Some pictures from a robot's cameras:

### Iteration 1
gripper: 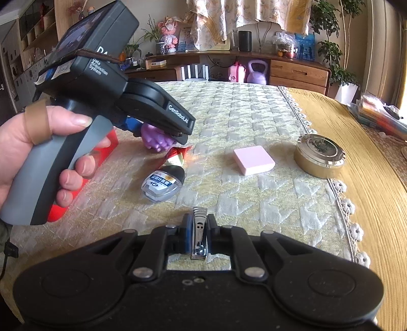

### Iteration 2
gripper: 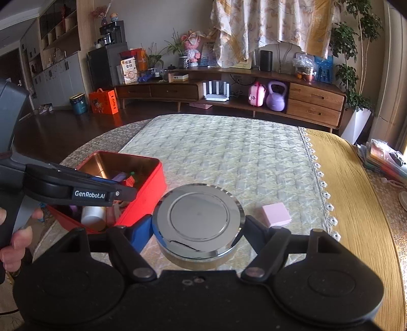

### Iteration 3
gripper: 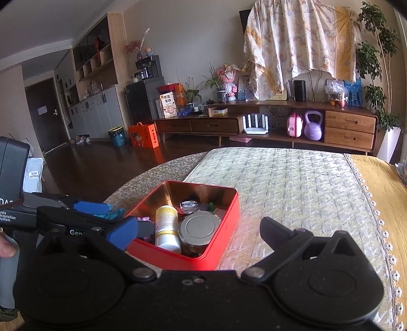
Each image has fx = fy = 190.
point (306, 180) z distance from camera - 445 millimetres
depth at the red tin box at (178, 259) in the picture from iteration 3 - 246 millimetres
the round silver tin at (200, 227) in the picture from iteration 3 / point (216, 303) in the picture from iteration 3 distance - 262 millimetres
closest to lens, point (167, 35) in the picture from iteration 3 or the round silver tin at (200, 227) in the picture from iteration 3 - The round silver tin at (200, 227) in the picture from iteration 3
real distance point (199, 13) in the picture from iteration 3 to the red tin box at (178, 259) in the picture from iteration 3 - 2407 millimetres
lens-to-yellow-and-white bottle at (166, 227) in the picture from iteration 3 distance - 312 millimetres
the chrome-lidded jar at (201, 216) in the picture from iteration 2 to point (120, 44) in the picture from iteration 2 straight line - 2590 millimetres
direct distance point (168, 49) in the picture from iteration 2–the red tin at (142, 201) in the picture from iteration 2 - 2079 millimetres
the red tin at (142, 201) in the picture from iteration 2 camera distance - 289 millimetres
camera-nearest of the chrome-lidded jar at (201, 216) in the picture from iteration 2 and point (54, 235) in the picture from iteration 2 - The chrome-lidded jar at (201, 216) in the picture from iteration 2
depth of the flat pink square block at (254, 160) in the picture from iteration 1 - 222 millimetres
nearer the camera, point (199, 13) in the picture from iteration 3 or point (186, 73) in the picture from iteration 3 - Point (199, 13) in the picture from iteration 3
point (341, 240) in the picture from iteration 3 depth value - 71 millimetres
